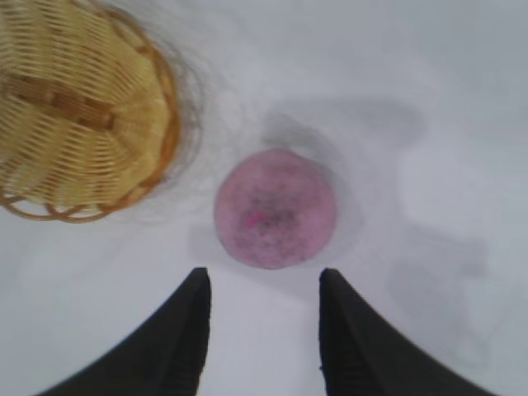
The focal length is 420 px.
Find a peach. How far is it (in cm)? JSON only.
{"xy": [275, 209], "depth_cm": 19.0}
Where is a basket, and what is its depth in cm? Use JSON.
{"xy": [79, 115], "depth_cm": 24.3}
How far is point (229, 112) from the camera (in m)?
0.238
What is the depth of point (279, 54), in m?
0.232
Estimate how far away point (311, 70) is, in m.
0.229
